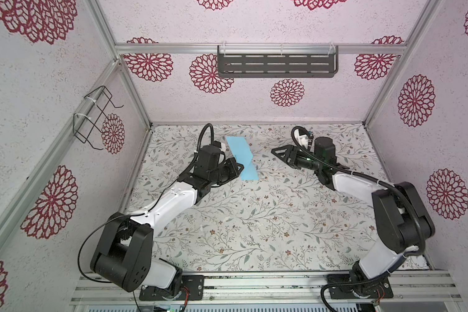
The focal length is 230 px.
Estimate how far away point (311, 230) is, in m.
0.88
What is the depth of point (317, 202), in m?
0.95
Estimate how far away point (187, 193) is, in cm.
58.3
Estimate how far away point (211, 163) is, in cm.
68.3
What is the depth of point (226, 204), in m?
0.95
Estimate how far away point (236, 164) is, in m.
0.84
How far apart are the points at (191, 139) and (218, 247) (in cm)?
55.3
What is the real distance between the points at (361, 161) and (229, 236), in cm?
69.5
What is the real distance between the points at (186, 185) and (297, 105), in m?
0.80
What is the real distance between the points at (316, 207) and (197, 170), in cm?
53.4
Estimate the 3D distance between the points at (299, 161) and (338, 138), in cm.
47.8
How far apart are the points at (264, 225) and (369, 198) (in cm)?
44.7
